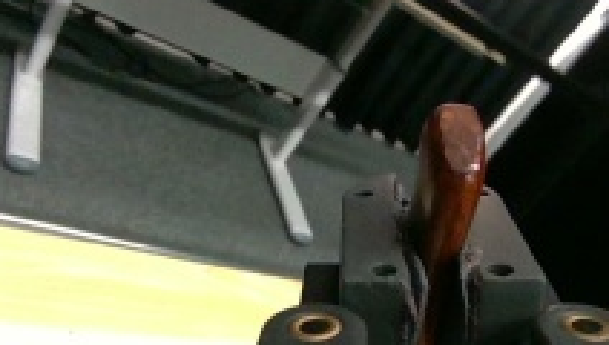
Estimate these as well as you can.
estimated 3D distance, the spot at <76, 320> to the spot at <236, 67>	149 centimeters
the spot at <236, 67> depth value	183 centimeters
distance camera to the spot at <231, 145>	201 centimeters
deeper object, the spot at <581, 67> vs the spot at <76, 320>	the spot at <581, 67>
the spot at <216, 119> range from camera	210 centimeters
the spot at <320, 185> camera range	212 centimeters
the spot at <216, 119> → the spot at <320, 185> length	40 centimeters
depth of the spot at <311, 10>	209 centimeters
